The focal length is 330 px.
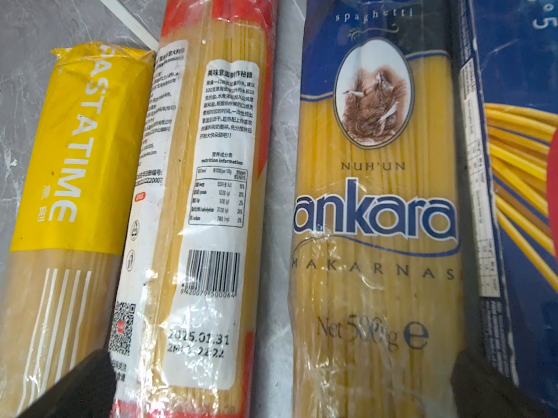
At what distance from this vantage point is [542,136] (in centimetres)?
12.3

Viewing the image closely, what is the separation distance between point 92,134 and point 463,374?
23.5cm

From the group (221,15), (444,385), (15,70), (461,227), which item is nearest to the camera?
(444,385)

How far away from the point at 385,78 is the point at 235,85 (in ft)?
0.282

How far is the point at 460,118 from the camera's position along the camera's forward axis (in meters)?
0.158

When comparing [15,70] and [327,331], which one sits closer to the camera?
[327,331]

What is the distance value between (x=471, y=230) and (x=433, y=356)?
0.055 m

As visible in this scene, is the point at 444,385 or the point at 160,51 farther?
the point at 160,51

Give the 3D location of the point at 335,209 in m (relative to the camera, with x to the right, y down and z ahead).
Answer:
(0.026, 0.000, 0.153)

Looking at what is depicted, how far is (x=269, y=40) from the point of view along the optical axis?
8.12 inches

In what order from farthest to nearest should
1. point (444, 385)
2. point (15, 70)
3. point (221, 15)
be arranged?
point (15, 70), point (221, 15), point (444, 385)

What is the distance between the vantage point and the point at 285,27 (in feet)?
0.733

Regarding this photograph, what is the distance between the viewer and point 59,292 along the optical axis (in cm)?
19.8

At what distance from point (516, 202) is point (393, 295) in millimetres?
58

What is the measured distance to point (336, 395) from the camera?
139mm

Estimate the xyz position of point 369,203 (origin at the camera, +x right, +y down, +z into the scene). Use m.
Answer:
(0.041, -0.003, 0.149)

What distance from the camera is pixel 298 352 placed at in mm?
152

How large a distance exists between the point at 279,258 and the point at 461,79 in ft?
0.418

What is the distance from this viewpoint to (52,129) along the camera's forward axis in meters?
0.232

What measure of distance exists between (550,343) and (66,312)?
0.226 metres

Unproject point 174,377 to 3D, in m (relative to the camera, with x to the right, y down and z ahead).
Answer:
(-0.048, 0.073, 0.165)

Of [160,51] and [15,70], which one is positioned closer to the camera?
[160,51]

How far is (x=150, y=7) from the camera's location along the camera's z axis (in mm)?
275
